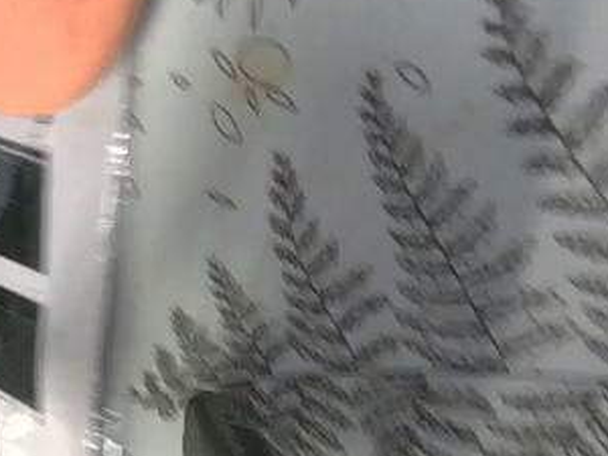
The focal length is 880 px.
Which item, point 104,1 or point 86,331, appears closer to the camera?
point 104,1

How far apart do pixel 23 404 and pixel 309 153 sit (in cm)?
8.0

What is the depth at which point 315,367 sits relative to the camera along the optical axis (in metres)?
0.140

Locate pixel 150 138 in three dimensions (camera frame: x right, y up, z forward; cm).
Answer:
(-2.5, 1.5, 14.3)

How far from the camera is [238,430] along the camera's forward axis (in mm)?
120

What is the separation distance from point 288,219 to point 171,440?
48 mm

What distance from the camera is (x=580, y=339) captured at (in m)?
0.123

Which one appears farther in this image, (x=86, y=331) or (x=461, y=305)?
(x=86, y=331)

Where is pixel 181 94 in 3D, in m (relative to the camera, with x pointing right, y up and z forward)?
(-0.019, 0.021, 0.140)

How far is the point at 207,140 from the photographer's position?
0.140 m

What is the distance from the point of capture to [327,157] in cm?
13.2

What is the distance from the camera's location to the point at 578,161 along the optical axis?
4.69 inches

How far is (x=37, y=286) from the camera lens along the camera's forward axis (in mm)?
159

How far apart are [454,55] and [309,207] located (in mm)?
29

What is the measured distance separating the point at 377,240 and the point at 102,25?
0.052m

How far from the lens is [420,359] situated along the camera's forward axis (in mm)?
132

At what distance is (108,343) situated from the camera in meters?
0.156

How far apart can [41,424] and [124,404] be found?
22 millimetres

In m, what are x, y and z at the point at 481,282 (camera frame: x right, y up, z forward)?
(0.023, -0.008, 0.127)

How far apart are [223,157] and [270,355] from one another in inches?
1.28

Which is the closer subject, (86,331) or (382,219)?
(382,219)
